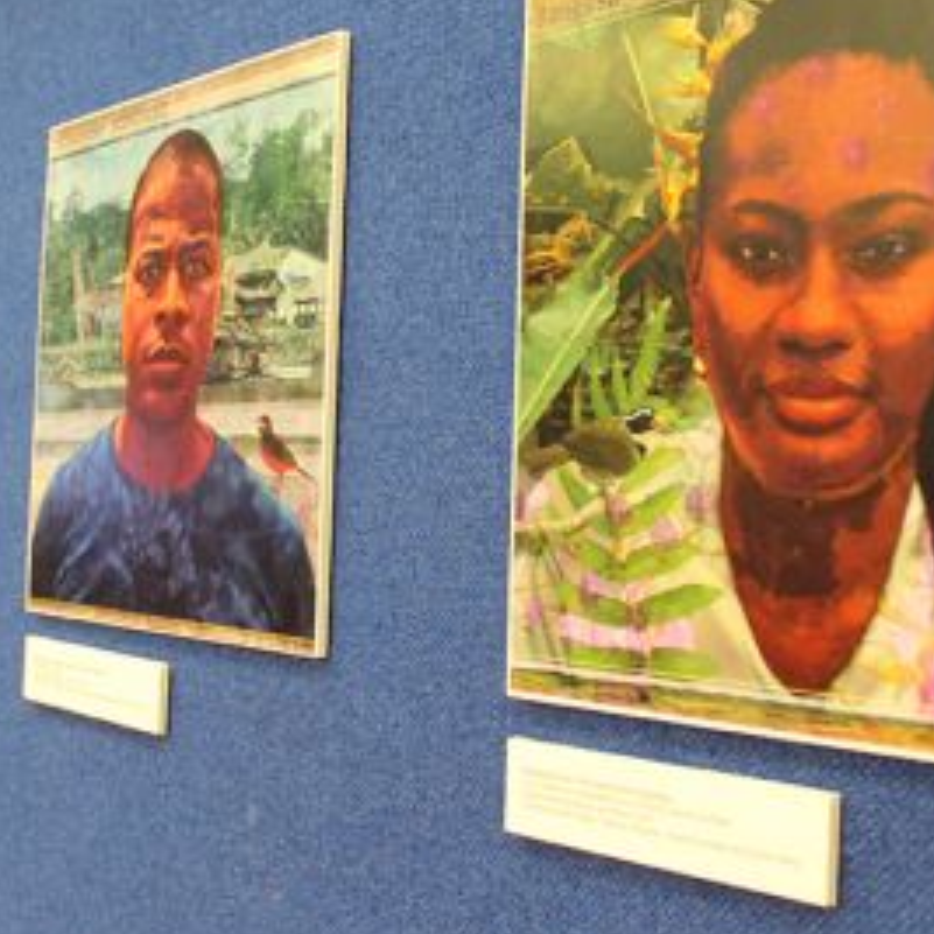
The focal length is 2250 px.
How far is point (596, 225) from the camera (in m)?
1.45
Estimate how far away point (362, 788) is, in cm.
161.0
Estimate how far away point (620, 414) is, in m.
1.43
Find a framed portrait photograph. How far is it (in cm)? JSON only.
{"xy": [194, 355], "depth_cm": 179.7}
